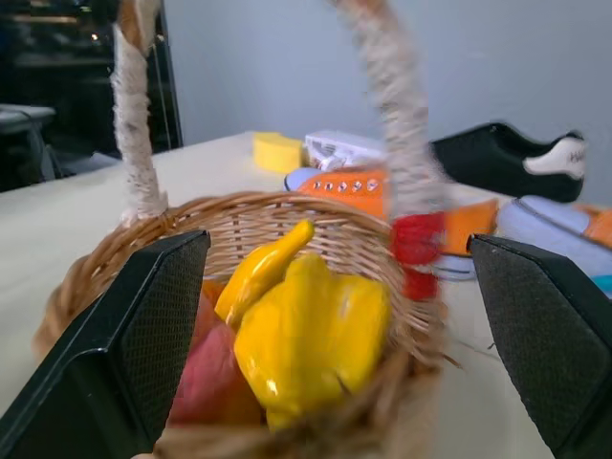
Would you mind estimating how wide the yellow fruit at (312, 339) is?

7.6 centimeters

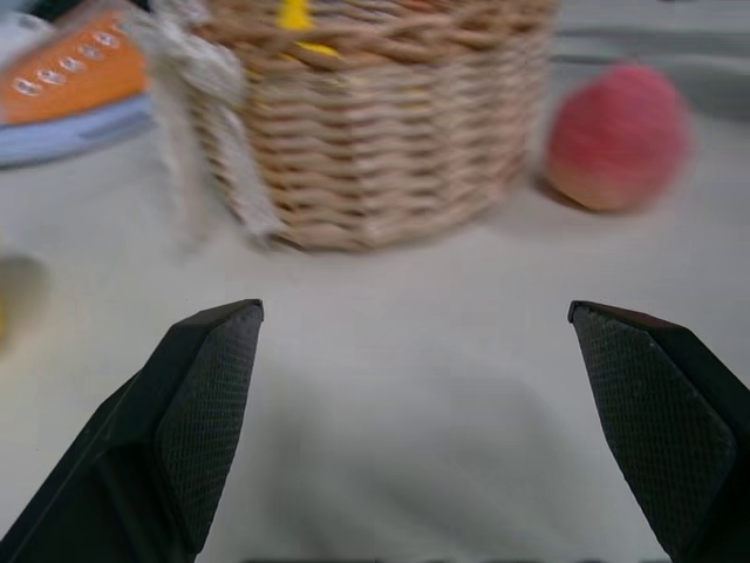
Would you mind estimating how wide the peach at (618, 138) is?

6.6 centimeters

